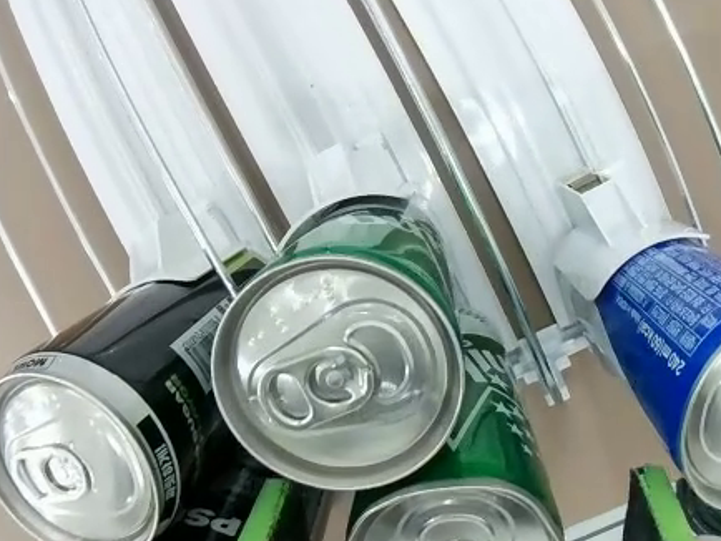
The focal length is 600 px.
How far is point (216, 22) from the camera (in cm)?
22.5
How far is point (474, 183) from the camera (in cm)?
23.6
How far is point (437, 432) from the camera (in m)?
0.118
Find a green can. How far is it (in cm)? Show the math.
Pixel: (338, 354)
Opposite edges: (212, 361), (458, 330)
Span in the image = √((458 - 212)² + (361 - 330)²) = 248 px
Actual span ≈ 4.9 cm
Distance from the camera = focal length · actual span / span in the image = 600 · 4.9 / 248 = 11.9 cm
